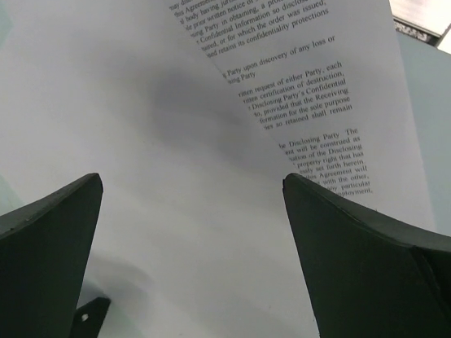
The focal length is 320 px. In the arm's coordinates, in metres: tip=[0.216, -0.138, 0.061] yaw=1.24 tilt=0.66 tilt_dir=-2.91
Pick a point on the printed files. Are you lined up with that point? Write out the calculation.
Printed files: pixel (173, 110)
Spot straight below the gripper: (228, 142)
Offset right in the image ≈ -0.037 m
Offset up in the image ≈ 0.018 m
Image right, in the arm's axes = (cos(yaw), sin(yaw)) = (cos(1.24), sin(1.24)) = (0.325, 0.946)
Image up, in the arm's axes = (-sin(yaw), cos(yaw)) = (-0.946, 0.325)
Move = offset right · image right + offset up · image up = -0.037 · (0.325, 0.946) + 0.018 · (-0.946, 0.325) = (-0.029, -0.029) m
Goal = tip + move = (0.216, -0.138) + (-0.029, -0.029) = (0.187, -0.167) m
Length of the move = √((-0.029)² + (-0.029)²) = 0.041 m
Lined up (within 0.02 m)? 0.041 ≥ 0.02, so no
